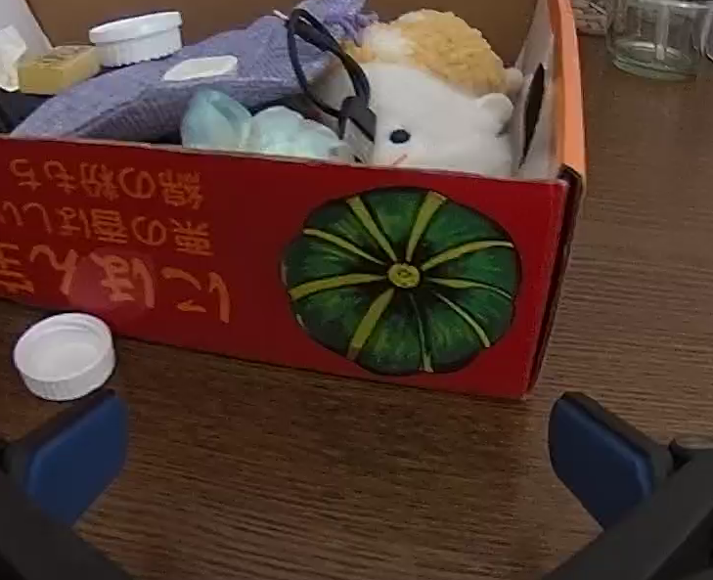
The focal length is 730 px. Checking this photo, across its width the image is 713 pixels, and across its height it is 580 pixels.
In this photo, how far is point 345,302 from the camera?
0.616 feet

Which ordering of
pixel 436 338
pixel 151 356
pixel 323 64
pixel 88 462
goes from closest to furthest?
pixel 88 462 → pixel 436 338 → pixel 151 356 → pixel 323 64

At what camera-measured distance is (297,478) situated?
0.180 metres

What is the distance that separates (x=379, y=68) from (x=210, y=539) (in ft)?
0.575

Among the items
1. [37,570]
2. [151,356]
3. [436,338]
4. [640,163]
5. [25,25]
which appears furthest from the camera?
[25,25]

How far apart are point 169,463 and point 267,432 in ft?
0.090

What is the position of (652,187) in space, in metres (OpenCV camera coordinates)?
(0.130, -0.043, 0.297)

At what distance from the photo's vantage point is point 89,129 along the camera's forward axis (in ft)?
0.626

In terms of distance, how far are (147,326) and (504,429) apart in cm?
10.8

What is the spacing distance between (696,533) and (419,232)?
10.8cm

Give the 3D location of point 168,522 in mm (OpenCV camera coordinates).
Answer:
(-45, 58, 168)

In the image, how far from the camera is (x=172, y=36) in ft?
0.966

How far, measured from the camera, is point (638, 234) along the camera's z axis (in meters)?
0.268

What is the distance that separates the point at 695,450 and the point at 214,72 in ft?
0.693

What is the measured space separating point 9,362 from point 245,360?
7.6 centimetres

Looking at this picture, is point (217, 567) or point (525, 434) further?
point (525, 434)

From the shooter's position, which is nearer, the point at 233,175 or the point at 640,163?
the point at 233,175

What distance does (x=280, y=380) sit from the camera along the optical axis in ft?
0.680

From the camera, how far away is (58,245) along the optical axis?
19.9cm

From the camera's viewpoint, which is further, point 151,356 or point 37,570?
point 151,356

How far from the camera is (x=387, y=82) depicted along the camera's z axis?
252 millimetres

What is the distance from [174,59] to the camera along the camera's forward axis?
28.4 centimetres

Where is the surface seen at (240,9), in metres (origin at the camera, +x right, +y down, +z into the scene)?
(-0.064, -0.153, 0.373)
